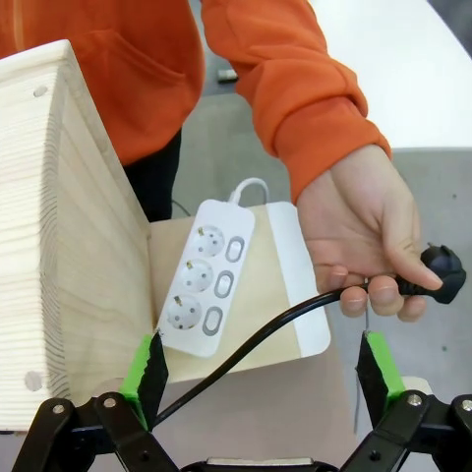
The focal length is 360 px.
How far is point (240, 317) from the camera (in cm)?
41.3
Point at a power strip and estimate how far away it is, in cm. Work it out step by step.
Location: (196, 310)
Endpoints: (182, 350), (230, 202)
Apparent size = √((230 - 182)² + (350 - 202)²) = 156 px
Actual size ≈ 17.7 cm
Depth = focal length × actual size / apparent size = 360 × 17.7 / 156 = 40.8 cm
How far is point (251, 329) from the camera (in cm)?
40.9
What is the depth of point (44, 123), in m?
0.147
